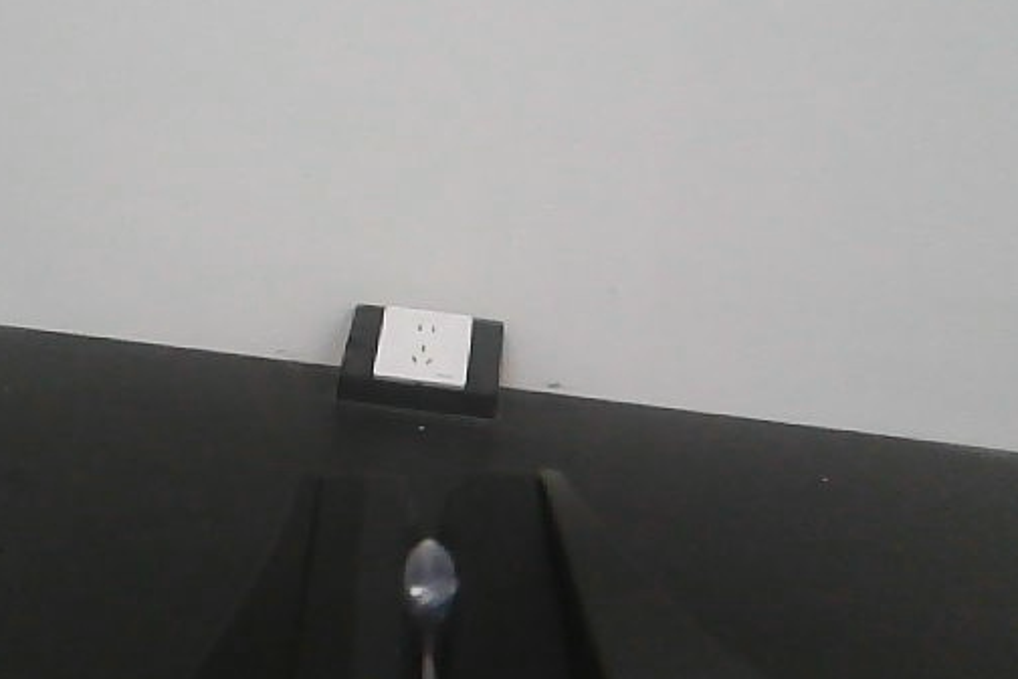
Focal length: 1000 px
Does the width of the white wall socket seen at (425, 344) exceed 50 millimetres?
Yes.
